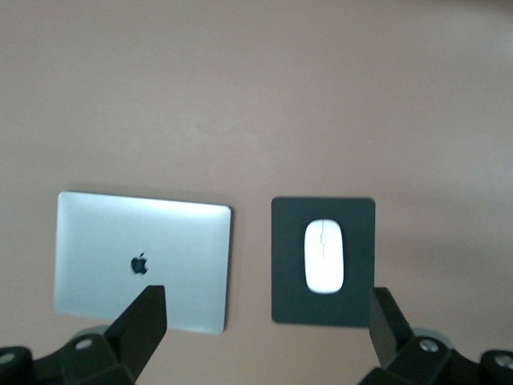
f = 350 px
> In the picture, is the white mouse further left or further right than the silver laptop?
A: left
B: right
B: right
> Is the width of the white mouse larger than 3 centimetres?
A: Yes
B: No
A: Yes
